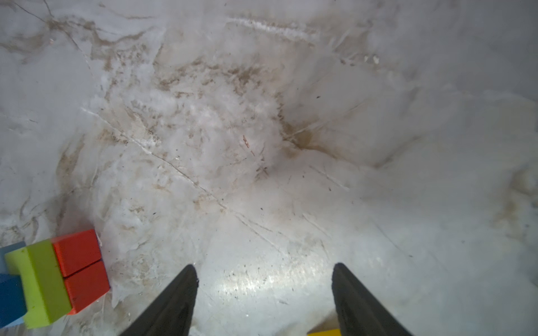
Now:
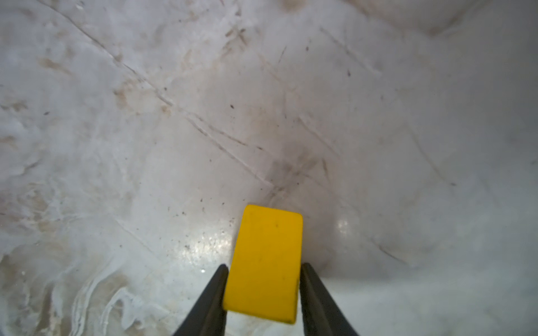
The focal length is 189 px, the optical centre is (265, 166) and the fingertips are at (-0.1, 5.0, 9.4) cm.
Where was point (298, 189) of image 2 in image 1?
[306, 258]
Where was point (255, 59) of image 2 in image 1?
[274, 183]
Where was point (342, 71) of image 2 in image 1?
[326, 188]
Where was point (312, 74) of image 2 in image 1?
[307, 190]
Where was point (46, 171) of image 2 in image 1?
[150, 247]
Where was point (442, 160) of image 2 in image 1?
[399, 240]
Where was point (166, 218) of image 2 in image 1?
[222, 277]
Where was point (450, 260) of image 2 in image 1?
[422, 311]
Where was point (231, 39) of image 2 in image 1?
[259, 172]
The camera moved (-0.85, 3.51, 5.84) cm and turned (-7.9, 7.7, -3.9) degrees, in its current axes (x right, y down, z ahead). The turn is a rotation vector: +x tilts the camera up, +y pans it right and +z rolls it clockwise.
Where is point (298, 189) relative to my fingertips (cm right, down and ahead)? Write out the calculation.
Match in image 1: (306, 258)
Lens distortion: small, but non-square pixels can throw off triangulation
Depth by eye ~ 9.1 cm
Right of the camera = (x - centre x) * depth / focal length = (298 - 265) * 9.1 / 189 = 1.6 cm
Down from the camera = (y - centre y) * depth / focal length = (189 - 166) * 9.1 / 189 = 1.1 cm
From the fingertips = (right, down, depth) - fingertips = (1.6, 1.1, 9.1) - (-0.1, 5.0, 9.4) = (1.7, -3.9, -0.3) cm
If I closed now, would that point be between the fingertips? no
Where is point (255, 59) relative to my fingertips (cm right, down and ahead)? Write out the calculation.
Match in image 1: (274, 183)
Lens distortion: small, but non-square pixels can throw off triangulation
Depth by eye ~ 8.2 cm
Right of the camera ~ -0.4 cm
Down from the camera ~ -4.3 cm
From the fingertips = (right, down, depth) - fingertips = (-0.4, -4.3, 8.2) - (-0.1, 5.0, 9.4) = (-0.3, -9.3, -1.2) cm
If I closed now, would that point be between the fingertips? no
